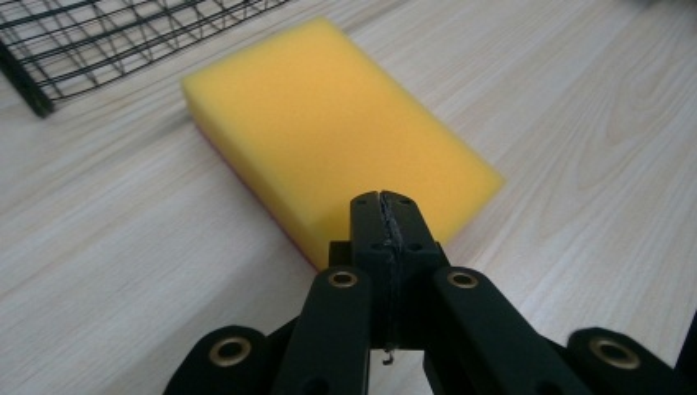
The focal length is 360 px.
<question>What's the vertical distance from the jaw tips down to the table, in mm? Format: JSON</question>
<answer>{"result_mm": 34}</answer>
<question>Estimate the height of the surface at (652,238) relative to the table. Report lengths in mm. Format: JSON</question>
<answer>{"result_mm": 0}</answer>
